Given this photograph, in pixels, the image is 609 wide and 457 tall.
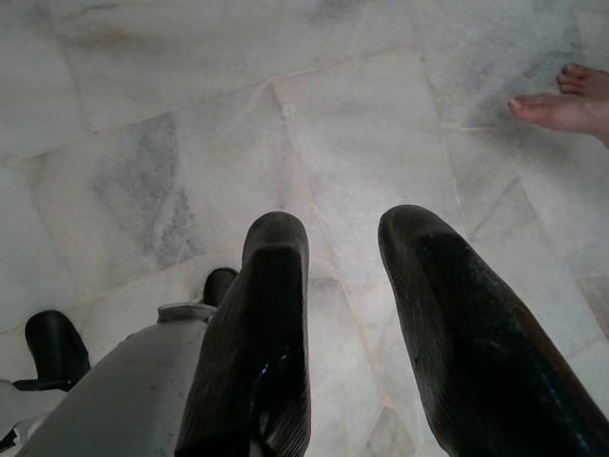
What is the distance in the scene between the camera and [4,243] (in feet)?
1.959

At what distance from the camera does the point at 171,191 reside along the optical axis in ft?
2.083

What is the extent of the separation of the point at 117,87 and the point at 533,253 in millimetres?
783

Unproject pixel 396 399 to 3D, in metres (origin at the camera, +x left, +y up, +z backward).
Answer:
(-0.157, -0.306, -0.664)

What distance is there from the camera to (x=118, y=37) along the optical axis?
0.625 meters

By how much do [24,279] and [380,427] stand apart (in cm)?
63.0

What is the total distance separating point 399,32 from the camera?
2.247 feet

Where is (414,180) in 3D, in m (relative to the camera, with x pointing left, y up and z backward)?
(-0.194, 0.075, -0.687)

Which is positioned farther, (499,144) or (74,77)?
(499,144)

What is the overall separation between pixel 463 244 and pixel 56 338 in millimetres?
689

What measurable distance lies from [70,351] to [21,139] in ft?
1.125

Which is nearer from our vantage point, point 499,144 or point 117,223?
point 117,223

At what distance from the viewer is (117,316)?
24.56 inches

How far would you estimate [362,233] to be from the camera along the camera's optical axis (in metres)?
0.672

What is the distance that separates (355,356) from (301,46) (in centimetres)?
54.2

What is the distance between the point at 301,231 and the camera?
0.094m

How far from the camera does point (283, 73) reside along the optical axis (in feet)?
2.160

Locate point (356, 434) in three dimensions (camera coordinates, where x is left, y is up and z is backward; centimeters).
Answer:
(-8.7, -36.3, -65.6)

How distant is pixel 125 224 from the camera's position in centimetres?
62.8

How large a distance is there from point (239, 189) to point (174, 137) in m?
0.136
